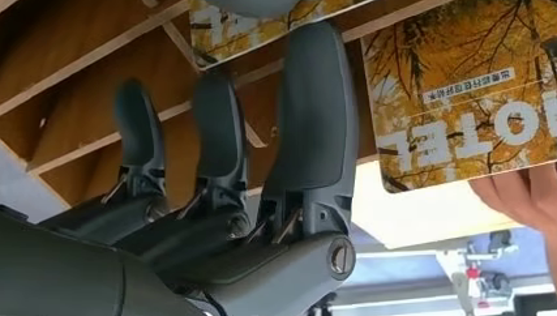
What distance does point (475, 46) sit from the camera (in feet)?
0.453

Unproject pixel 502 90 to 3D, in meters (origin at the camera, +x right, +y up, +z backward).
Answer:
(0.052, 0.016, -0.132)

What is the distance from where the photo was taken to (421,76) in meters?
0.145

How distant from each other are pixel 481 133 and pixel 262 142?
0.213 feet

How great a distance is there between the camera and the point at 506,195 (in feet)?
1.339

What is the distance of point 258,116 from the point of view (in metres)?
0.173

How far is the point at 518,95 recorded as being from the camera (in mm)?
129

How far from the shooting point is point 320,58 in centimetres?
13.4

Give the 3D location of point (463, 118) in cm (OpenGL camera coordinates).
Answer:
(4.4, 0.9, -13.6)

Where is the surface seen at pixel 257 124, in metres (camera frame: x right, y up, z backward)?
(-0.006, 0.010, -0.172)

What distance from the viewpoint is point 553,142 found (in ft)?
0.405

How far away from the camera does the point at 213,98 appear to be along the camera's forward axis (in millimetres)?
163

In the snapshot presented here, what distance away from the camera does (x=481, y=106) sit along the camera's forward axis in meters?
0.134
